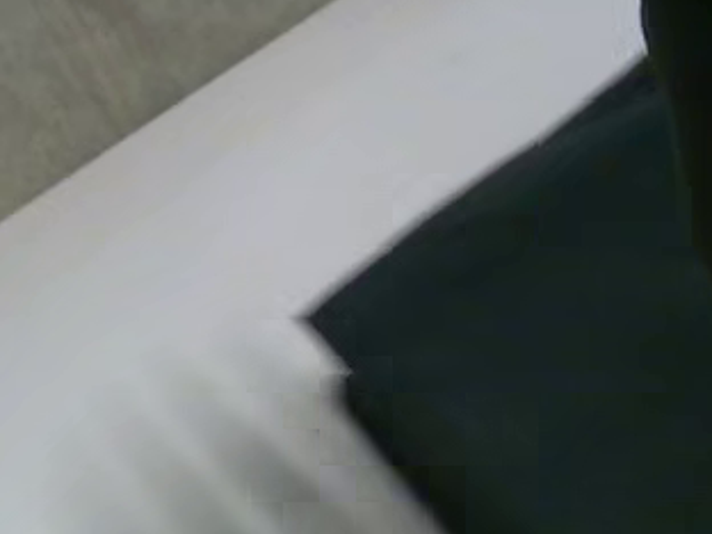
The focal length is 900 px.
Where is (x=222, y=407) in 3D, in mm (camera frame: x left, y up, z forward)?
(48, -50, 320)

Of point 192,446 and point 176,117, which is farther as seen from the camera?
point 176,117

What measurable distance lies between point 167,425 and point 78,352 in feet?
0.330

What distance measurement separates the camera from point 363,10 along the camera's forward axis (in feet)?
2.222

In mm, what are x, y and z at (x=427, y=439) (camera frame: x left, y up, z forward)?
(-19, -47, 255)

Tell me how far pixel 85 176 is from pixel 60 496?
0.366 metres

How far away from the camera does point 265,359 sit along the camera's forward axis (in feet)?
1.096

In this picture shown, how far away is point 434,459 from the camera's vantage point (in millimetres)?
250

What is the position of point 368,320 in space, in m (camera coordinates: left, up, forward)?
(-0.003, -0.018, 0.311)

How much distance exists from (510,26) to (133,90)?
30.9 centimetres

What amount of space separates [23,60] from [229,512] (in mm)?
465

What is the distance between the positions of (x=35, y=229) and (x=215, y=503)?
1.207 ft

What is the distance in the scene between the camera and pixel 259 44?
721mm

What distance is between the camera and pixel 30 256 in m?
0.549

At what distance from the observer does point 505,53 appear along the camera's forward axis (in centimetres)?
47.7

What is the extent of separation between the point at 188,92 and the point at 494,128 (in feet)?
1.180

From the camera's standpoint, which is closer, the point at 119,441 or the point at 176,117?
the point at 119,441

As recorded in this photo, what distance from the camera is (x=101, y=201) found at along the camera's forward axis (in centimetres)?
57.2

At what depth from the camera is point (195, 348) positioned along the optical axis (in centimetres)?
36.4

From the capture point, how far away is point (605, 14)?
46.2 centimetres
